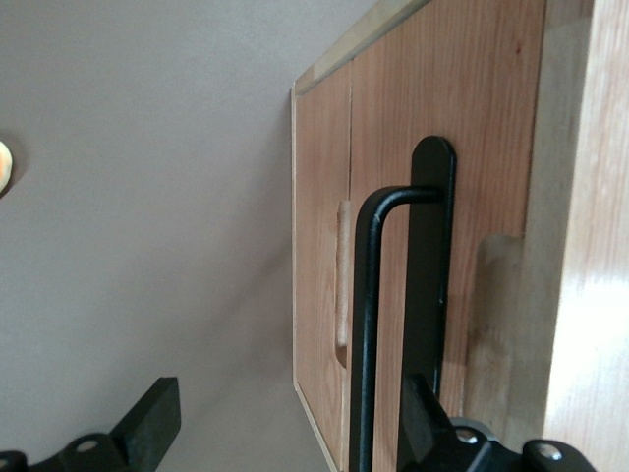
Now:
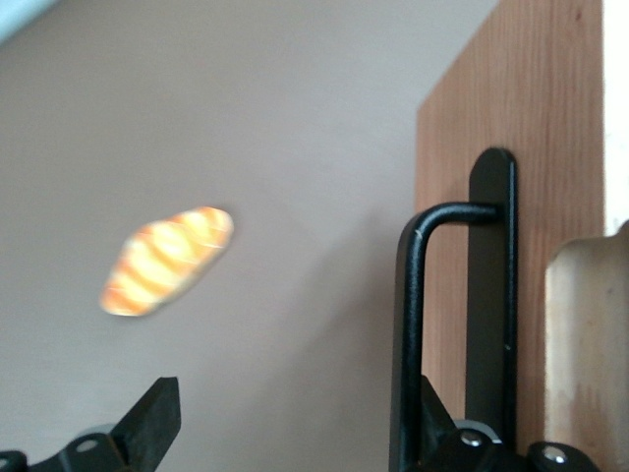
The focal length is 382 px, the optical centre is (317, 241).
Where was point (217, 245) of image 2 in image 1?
out of view
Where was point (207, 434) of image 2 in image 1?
[26, 377]
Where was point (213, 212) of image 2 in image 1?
out of view
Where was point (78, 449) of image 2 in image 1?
on the gripper
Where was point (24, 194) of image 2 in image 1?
out of view
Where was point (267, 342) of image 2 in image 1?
[79, 282]
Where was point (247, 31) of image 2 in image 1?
out of view
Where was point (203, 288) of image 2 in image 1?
out of view
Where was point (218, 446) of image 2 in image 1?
[41, 386]
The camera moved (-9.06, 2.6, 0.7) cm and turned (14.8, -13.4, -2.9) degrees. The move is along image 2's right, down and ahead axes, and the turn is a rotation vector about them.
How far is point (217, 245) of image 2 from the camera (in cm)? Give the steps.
In image 1: out of view, so can't triangulate
Depth ≈ 35.7 cm
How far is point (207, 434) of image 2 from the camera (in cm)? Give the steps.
In image 1: (26, 377)
Lens distortion: small
Corrected for the turn = (26, 377) rotated by (-14.8, 13.4, 2.9) degrees = (115, 459)
Shift in x = 115 - 207 = -92 px
Pixels from centre = 115 - 317 = -202 px
Depth = (focal length × move right - pixels from centre × move ahead) / shift = (382 × (-9.06) - (-202) × 0.7) / (-92) = (-3460.92 - (-141.4)) / (-92) = -3319.52 / (-92) = 36.1 cm
